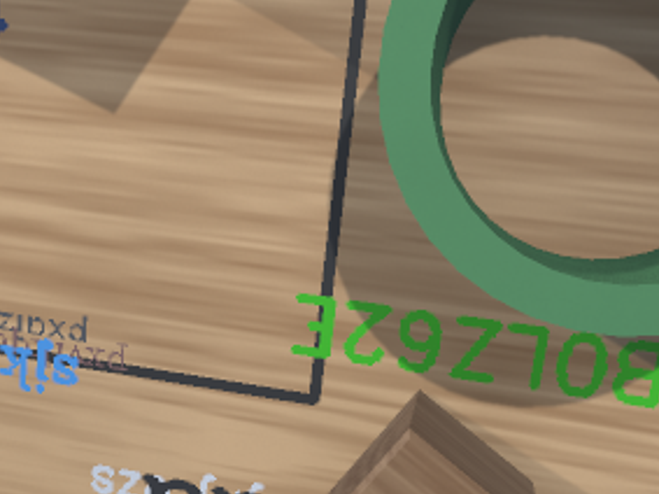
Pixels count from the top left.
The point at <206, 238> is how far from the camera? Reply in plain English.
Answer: About 227 mm from the camera.
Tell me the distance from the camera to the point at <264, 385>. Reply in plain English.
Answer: The camera is 228 mm from the point at <264, 385>.
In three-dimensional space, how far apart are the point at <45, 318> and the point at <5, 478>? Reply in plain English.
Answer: They're about 51 mm apart.
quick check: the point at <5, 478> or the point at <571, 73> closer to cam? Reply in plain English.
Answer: The point at <571, 73> is closer to the camera.
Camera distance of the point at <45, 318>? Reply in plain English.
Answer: I'd estimate 236 mm.
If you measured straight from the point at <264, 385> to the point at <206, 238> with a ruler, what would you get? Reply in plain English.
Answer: Looks like 42 mm.
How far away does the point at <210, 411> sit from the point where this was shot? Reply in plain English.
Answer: Estimated at 231 mm.
